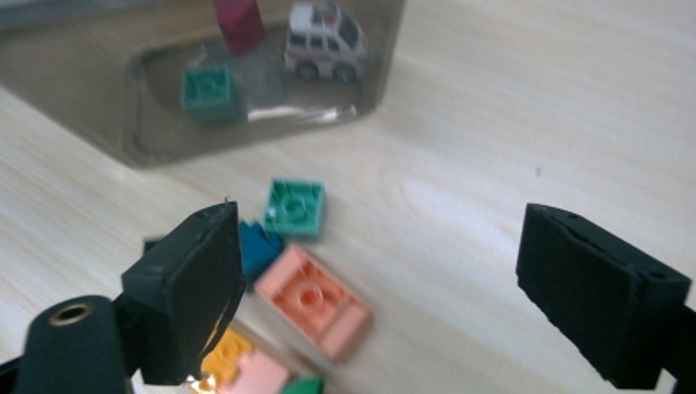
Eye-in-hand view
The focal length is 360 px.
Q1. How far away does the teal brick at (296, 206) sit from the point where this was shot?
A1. about 215 mm

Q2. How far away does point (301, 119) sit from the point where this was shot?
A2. about 245 mm

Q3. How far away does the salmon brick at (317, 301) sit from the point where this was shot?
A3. about 188 mm

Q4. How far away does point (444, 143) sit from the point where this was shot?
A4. about 251 mm

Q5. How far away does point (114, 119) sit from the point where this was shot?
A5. about 192 mm

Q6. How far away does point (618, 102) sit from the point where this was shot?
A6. about 264 mm

